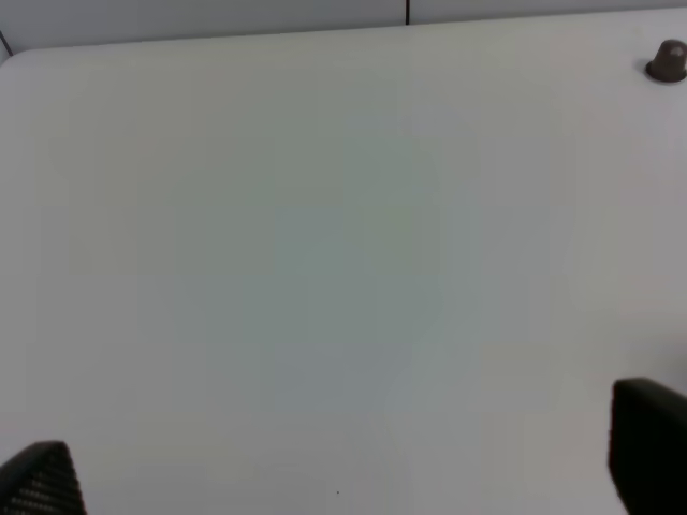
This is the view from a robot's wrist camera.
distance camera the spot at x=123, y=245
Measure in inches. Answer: Estimated at 18.8 inches.
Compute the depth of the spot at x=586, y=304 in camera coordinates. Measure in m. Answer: That's 0.415 meters.
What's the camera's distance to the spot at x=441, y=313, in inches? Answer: 16.4 inches, roughly.
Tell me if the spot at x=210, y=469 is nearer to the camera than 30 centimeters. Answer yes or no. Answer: no
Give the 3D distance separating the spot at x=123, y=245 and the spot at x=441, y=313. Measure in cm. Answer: It comes to 23.4 centimeters.
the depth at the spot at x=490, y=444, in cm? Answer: That's 35.9 centimeters.
